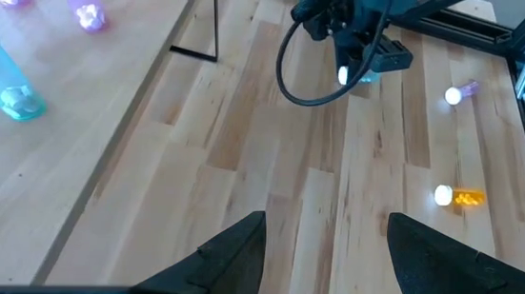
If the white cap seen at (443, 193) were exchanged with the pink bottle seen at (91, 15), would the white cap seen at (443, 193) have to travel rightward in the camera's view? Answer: No
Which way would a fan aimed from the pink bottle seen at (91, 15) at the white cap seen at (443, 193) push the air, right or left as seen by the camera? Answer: Right
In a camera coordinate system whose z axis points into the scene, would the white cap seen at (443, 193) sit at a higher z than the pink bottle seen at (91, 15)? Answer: Yes
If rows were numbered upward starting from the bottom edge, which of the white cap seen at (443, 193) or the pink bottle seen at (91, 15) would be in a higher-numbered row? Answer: The pink bottle
